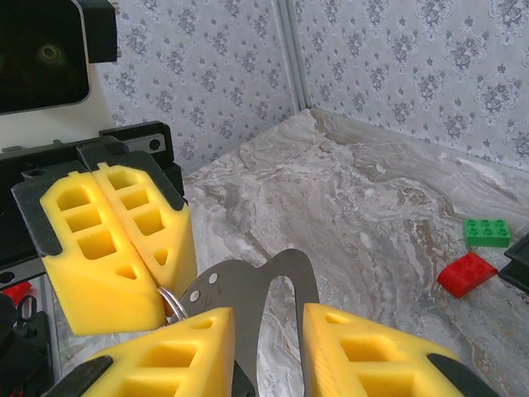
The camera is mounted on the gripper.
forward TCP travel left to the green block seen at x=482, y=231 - 29.2 centimetres
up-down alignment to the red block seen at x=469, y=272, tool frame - 17.0 centimetres down
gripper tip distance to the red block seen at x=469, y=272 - 37.9 centimetres
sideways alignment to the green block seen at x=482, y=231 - 28.5 centimetres right
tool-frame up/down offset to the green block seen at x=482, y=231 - 14.7 centimetres down
